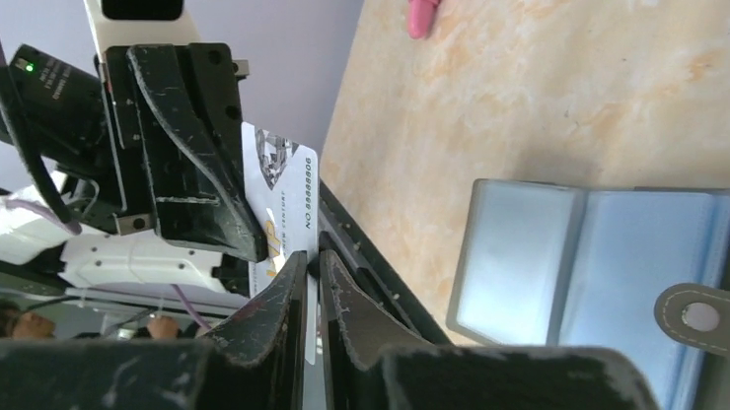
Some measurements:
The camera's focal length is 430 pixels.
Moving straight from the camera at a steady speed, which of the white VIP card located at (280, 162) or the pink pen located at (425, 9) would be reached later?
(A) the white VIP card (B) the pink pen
B

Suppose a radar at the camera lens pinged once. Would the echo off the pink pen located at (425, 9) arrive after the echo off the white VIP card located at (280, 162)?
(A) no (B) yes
B

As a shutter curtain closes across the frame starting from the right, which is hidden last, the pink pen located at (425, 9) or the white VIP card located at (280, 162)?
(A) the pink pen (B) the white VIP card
B

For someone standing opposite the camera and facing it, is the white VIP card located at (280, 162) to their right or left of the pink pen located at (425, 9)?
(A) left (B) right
B

